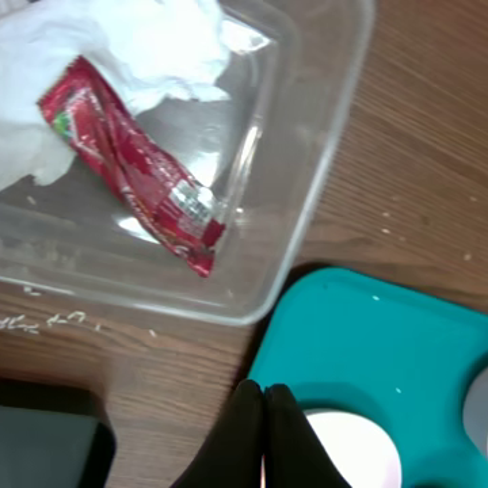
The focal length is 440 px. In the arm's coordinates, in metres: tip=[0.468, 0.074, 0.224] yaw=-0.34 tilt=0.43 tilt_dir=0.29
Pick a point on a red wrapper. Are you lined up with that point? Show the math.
Red wrapper: at (174, 205)
Spot straight below the gripper: (155, 239)
Gap right in the picture: about 0.013 m
Gap up in the picture: about 0.020 m
Picture right, in the arm's axes = (cos(yaw), sin(yaw)) = (cos(-0.34), sin(-0.34)) = (0.943, -0.333)
Picture up, in the arm's axes = (-sin(yaw), cos(yaw)) = (0.333, 0.943)
Move = gap right * picture right + gap up * picture up = 0.013 * (0.943, -0.333) + 0.020 * (0.333, 0.943) = (0.019, 0.015) m
Target = tip + move = (0.468, 0.074) + (0.019, 0.015) = (0.487, 0.089) m
Distance to move = sqrt(0.019^2 + 0.015^2) = 0.024 m
Lined up (within 0.02 m)? 0.024 >= 0.02, so no
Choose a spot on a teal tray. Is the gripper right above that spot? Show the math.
Teal tray: at (378, 351)
Spot straight below the gripper: (155, 239)
Gap right in the picture: about 0.197 m
Gap up in the picture: about -0.122 m
Picture right, in the arm's axes = (cos(yaw), sin(yaw)) = (cos(-0.34), sin(-0.34)) = (0.943, -0.333)
Picture up, in the arm's axes = (-sin(yaw), cos(yaw)) = (0.333, 0.943)
Move = gap right * picture right + gap up * picture up = 0.197 * (0.943, -0.333) + (-0.122) * (0.333, 0.943) = (0.145, -0.181) m
Target = tip + move = (0.468, 0.074) + (0.145, -0.181) = (0.613, -0.107) m
Distance to move = sqrt(0.145^2 + (-0.181)^2) = 0.232 m
Lined up (within 0.02 m)? 0.232 >= 0.02, so no
